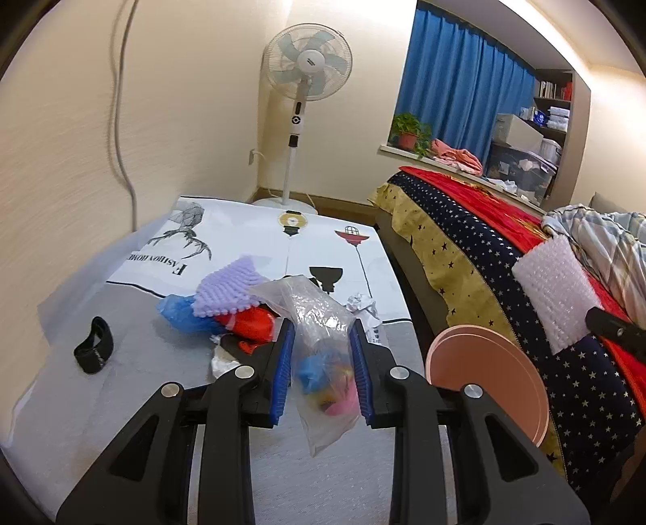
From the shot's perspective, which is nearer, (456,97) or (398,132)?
(398,132)

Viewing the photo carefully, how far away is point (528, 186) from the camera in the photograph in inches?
63.98

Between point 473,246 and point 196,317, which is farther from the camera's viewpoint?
point 473,246

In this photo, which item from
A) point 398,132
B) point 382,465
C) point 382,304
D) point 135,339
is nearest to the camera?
point 382,465

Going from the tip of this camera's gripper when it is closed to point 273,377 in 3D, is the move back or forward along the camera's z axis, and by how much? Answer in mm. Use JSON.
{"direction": "back", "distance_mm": 53}

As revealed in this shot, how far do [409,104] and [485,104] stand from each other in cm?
88.2

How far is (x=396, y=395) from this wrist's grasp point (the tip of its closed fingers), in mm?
65

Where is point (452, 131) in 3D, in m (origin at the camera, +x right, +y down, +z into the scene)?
(1.224, -1.259, 1.883)

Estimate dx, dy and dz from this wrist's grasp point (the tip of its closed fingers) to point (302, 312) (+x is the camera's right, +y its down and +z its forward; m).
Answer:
(-0.010, -0.012, -0.014)

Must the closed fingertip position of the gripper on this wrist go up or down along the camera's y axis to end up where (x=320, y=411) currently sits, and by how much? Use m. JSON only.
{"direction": "down", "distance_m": 0.035}

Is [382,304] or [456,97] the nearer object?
[382,304]

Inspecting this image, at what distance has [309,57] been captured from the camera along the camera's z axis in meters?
0.852

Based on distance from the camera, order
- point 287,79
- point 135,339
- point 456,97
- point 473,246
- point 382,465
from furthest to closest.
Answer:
point 456,97 > point 287,79 > point 473,246 > point 135,339 > point 382,465

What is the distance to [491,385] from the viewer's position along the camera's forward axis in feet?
1.142

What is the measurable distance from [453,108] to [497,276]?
2183 mm

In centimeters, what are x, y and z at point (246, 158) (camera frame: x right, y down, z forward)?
(-38.0, -52.1, 111.3)

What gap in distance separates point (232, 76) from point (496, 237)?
0.906 meters

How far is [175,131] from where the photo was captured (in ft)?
1.362

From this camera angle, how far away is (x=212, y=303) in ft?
0.701

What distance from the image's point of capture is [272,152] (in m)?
1.423

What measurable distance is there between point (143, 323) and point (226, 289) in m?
0.135

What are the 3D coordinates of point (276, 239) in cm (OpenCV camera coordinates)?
(-9.1, -4.9, 48.1)

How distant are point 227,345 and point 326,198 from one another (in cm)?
149.0

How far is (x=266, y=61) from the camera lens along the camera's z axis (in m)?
0.874

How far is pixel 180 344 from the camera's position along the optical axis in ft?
0.788

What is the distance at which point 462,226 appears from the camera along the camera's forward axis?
56.3cm

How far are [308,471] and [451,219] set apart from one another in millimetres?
661
